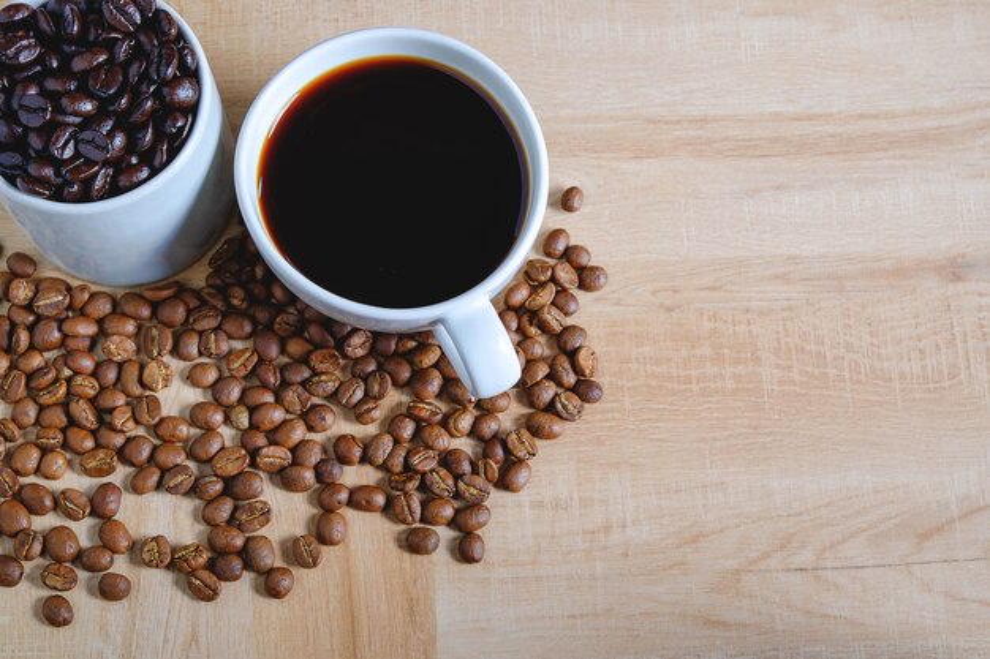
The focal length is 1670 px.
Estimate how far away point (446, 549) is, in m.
0.505
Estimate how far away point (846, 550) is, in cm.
51.4
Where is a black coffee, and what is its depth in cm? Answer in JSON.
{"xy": [392, 184], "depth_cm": 47.6}
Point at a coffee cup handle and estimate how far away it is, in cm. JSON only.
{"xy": [479, 348], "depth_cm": 45.6}
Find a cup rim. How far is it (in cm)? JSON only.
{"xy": [272, 116], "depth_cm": 47.2}
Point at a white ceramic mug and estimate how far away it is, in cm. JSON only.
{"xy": [446, 316], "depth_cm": 45.3}
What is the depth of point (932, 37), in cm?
54.7
